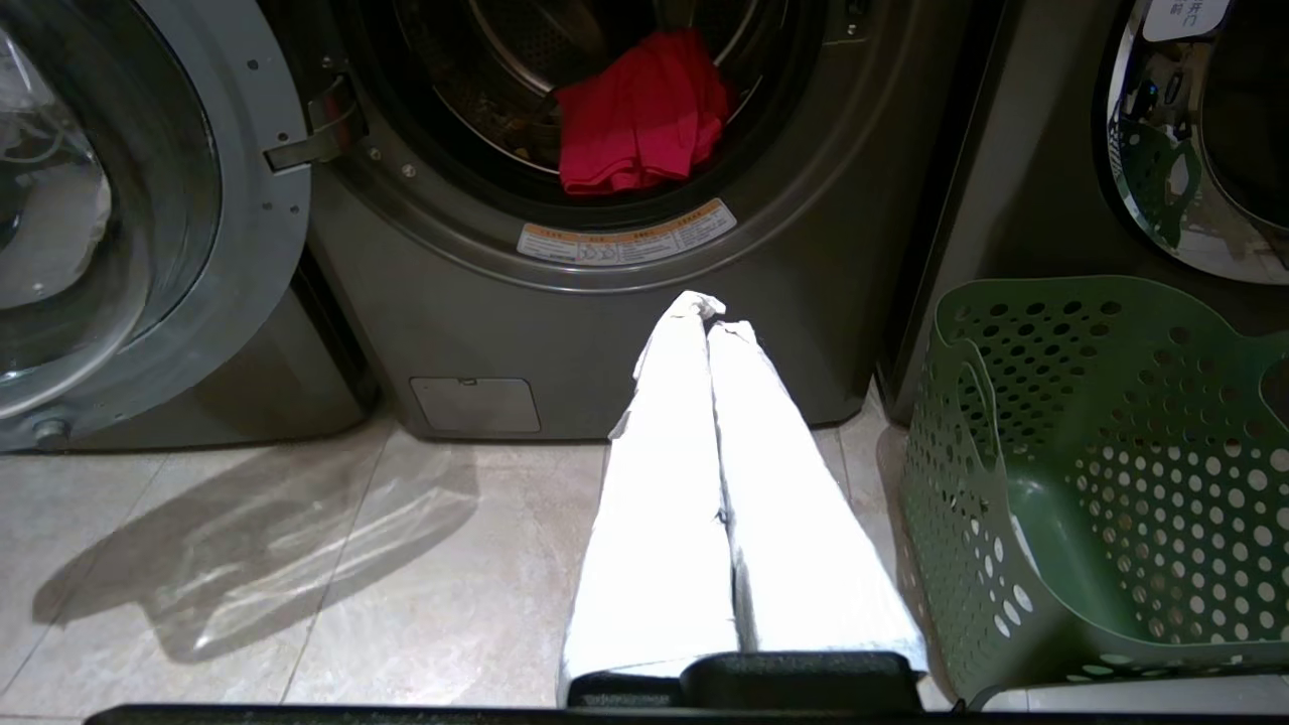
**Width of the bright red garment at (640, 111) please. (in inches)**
8 inches

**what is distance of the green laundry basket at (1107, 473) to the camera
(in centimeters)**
77 centimeters

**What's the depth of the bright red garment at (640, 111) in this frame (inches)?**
29 inches

